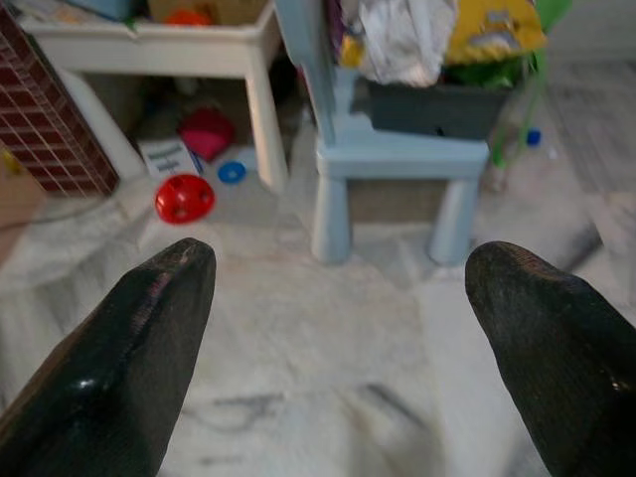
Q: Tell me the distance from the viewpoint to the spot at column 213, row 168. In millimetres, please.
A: About 1114 millimetres
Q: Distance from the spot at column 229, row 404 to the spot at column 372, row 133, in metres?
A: About 0.557 metres
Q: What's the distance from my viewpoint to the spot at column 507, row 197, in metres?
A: About 0.988 metres
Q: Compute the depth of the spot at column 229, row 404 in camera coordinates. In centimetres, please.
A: About 74.0 centimetres
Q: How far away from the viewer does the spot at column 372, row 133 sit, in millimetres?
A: About 727 millimetres
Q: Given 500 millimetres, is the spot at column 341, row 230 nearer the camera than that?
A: No
